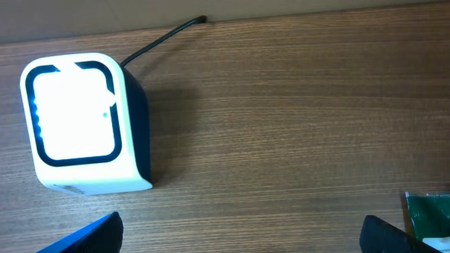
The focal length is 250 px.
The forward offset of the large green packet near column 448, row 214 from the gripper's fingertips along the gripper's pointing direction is 4.8 inches.
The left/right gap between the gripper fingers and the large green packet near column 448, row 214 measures 8.2 inches right.
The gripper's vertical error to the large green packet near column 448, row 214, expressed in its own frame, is 4.1 inches down.
